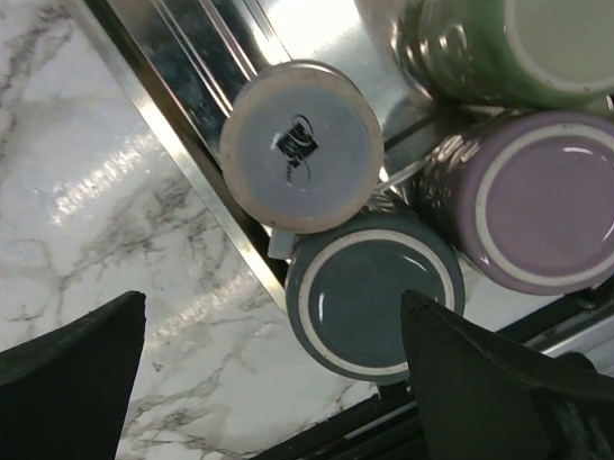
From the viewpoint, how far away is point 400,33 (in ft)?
0.844

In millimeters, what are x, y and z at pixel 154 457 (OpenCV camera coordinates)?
(-123, 184, 344)

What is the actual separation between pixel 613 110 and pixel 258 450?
0.341m

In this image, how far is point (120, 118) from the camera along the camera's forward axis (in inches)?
10.47

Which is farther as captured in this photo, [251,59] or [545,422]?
[251,59]

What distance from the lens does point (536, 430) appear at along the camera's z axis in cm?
6.7

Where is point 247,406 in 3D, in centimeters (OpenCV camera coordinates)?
(-4.5, 13.5, 33.2)

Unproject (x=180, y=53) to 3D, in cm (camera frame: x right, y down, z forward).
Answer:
(-7.3, -10.2, 25.5)

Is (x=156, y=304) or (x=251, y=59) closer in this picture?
(x=251, y=59)

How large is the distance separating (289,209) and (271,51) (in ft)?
0.386

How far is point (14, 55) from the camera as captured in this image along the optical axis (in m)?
0.253

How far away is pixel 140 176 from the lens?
277mm

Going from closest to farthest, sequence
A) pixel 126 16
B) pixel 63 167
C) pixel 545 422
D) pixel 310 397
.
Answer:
1. pixel 545 422
2. pixel 126 16
3. pixel 63 167
4. pixel 310 397

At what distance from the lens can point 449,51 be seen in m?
0.217

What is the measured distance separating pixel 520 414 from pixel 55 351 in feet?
0.299

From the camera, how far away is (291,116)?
0.180 meters

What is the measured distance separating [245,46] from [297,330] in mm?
163

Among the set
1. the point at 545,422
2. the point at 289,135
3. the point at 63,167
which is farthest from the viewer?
the point at 63,167

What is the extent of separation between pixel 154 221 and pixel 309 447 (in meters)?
0.214

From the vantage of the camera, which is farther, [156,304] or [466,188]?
[156,304]

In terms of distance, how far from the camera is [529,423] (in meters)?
0.069

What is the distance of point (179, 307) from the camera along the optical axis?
305mm

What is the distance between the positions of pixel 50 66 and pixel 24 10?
31 millimetres
